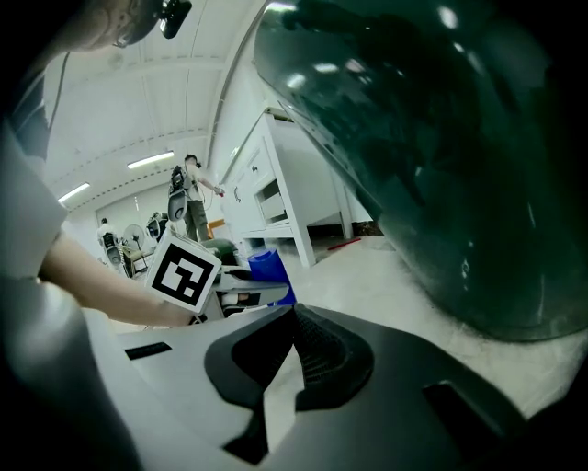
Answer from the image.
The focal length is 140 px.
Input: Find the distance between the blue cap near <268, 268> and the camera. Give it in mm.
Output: around 215 mm
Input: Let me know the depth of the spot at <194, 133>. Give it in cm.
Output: around 247.9 cm
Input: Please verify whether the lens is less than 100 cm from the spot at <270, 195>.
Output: yes
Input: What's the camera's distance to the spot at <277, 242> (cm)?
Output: around 142.4 cm
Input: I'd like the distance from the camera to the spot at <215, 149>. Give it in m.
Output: around 2.905 m
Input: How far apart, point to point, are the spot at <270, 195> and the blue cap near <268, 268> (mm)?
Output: around 662 mm
